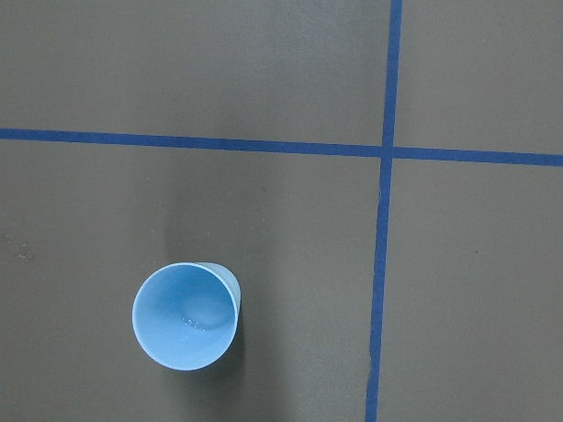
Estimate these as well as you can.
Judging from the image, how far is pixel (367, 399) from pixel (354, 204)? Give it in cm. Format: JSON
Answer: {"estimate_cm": 17.4}
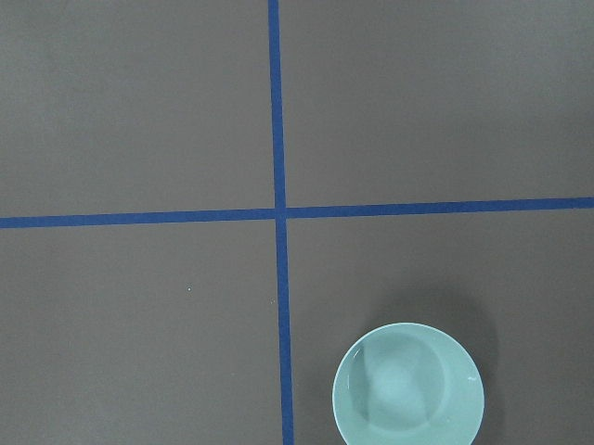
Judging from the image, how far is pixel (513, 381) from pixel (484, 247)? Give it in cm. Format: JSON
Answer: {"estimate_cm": 12.3}
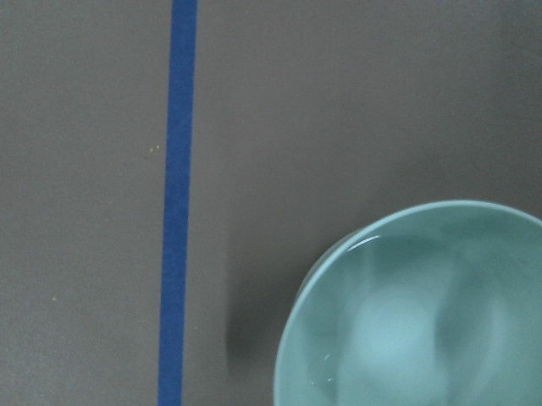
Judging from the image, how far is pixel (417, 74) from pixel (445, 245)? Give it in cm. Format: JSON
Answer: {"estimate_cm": 7.5}
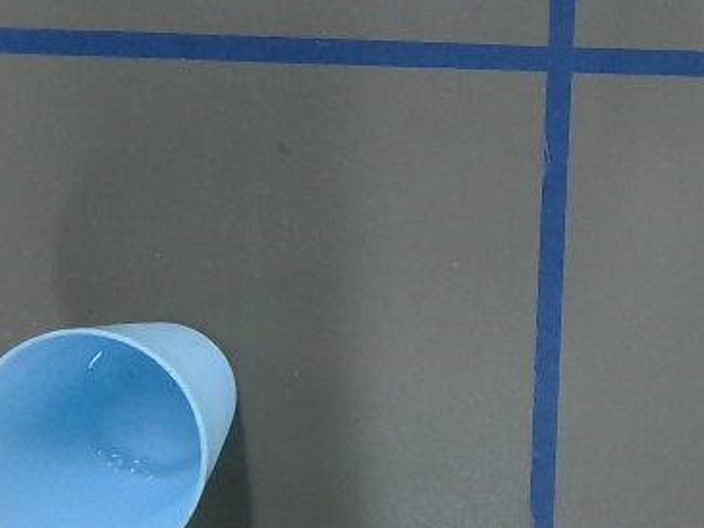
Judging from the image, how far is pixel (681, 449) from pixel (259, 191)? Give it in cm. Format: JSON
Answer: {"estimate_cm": 19.7}
